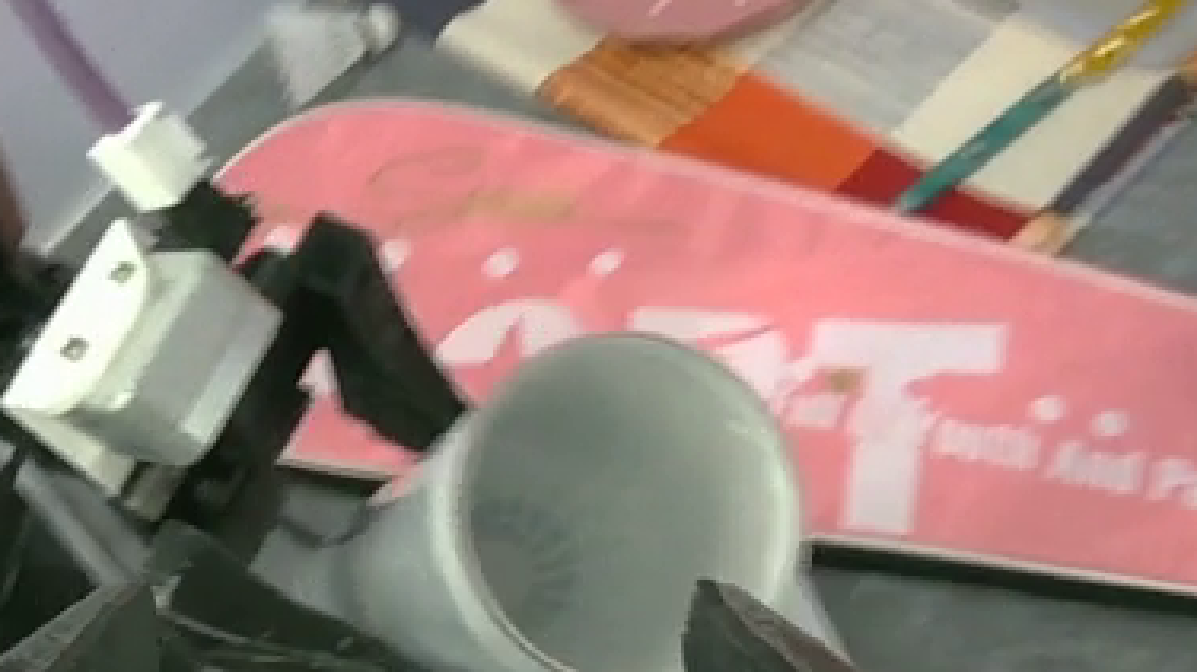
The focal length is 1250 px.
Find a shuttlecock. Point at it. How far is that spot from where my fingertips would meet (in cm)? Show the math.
Where the fingertips would meet: pixel (420, 610), depth ≈ 14.9 cm
Shuttlecock: pixel (319, 42), depth ≈ 81.3 cm
Forward = object depth - fingertip depth = 81.3 - 14.9 = 66.4 cm
Right of the fingertips ≈ -7.4 cm
Down from the fingertips ≈ -27.8 cm
Straight-line distance = √(forward² + right² + down²) = √(66.4² + (-7.4)² + (-27.8)²) = 72.4 cm
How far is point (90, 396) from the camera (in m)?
0.256
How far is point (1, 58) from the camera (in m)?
0.799
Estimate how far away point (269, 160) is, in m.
0.767
